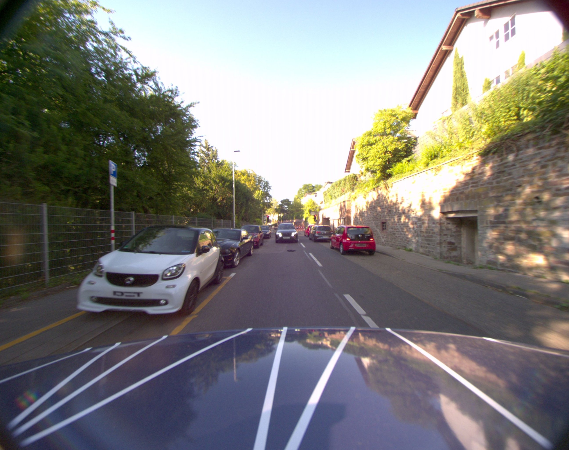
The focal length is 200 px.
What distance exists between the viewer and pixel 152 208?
34.1 feet

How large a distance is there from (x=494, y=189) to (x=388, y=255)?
490 cm

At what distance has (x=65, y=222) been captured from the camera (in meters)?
4.82

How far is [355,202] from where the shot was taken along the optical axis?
17421 millimetres

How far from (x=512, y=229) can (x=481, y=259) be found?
4.16 ft

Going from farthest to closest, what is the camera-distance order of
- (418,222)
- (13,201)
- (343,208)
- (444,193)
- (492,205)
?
1. (343,208)
2. (418,222)
3. (444,193)
4. (492,205)
5. (13,201)

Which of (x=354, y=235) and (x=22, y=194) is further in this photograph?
(x=354, y=235)

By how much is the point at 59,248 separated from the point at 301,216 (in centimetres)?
6650

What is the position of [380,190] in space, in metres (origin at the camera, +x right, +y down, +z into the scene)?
(6.11, -2.36, 12.90)

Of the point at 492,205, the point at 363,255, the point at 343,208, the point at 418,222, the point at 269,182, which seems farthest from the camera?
the point at 269,182

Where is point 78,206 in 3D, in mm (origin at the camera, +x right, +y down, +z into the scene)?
(-6142, -611, 5912)

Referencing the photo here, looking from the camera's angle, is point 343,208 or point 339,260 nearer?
point 339,260

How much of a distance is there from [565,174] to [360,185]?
16721mm

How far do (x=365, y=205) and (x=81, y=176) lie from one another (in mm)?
15330

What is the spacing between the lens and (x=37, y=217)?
4.29m

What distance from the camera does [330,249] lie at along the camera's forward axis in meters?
12.8

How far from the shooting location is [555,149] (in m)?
4.69

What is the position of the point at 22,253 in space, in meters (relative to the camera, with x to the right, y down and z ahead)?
(-5.62, 0.55, 4.26)

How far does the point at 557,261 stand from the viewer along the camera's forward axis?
4.68 metres

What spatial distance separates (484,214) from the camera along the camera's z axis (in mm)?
6373

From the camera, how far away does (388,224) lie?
40.2ft

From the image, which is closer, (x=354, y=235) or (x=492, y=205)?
(x=492, y=205)

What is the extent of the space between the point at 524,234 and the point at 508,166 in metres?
1.93
